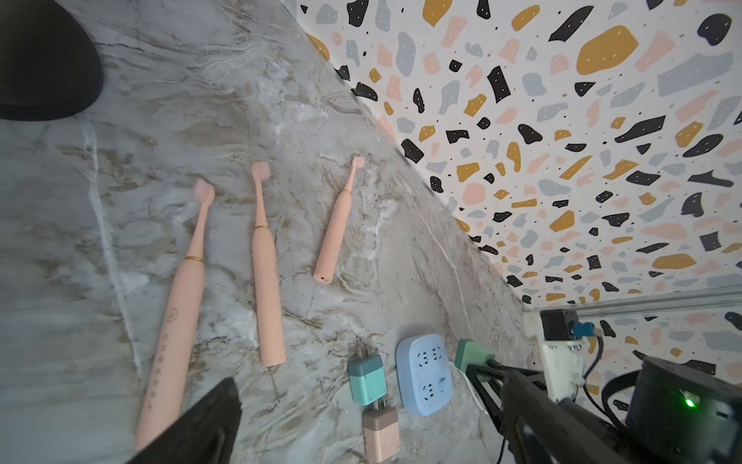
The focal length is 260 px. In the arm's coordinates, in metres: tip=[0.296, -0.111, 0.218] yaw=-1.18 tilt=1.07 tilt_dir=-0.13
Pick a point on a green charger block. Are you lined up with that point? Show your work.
Green charger block: at (367, 368)
Where the gripper would land if lowered vertically: (212, 370)
Error right in the picture ~ 0.165 m
Error up in the picture ~ -0.002 m
Picture right, in the arm's axes = (cos(yaw), sin(yaw)) = (cos(-1.18), sin(-1.18)) = (0.381, -0.925)
Picture up, in the arm's axes = (-sin(yaw), cos(yaw)) = (0.925, 0.381)
Move = error right * picture right + error up * picture up = 0.165 * (0.381, -0.925) + (-0.002) * (0.925, 0.381) = (0.061, -0.153) m
Target = tip + move = (0.296, -0.111) + (0.061, -0.153) = (0.357, -0.264) m
Length of the move = sqrt(0.061**2 + (-0.153)**2) = 0.165 m
Lined up (within 0.02 m)? 0.165 >= 0.02, so no
